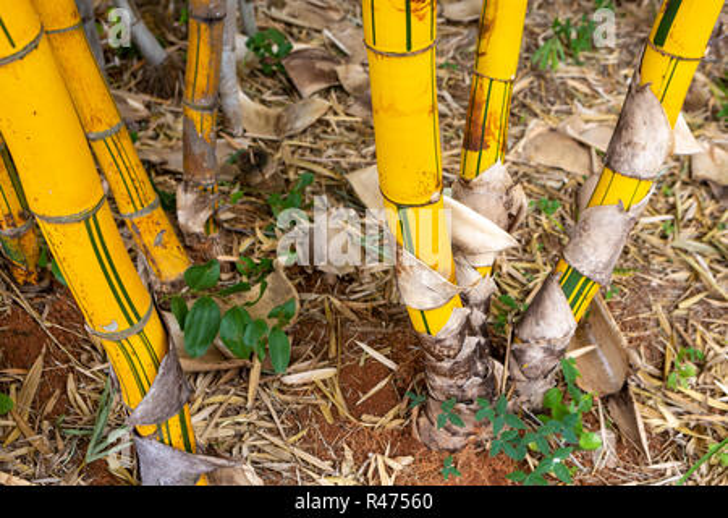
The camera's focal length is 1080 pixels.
1. How far apart, point to point, are the bamboo node ring at <71, 216> and the spot at pixel <688, 332> (m)? Leave out the unit.
1.01
2. When you look at this picture and think about how far things are from the camera, which would you say is nearer, the bamboo node ring at <71, 216> or the spot at pixel <688, 332>?
bamboo node ring at <71, 216>
3. Report the depth value at the spot at pixel <293, 400>. In m, please. Leave out the unit.
1.57
4. Tell me how much more distant the spot at pixel <304, 309> is than the spot at pixel <402, 91>. In m, please. Leave out the unit.
0.52
5. Estimate the distance that separates the spot at pixel <293, 400> and the spot at pixel <402, 91>. In m, please. Leave out the unit.
0.58
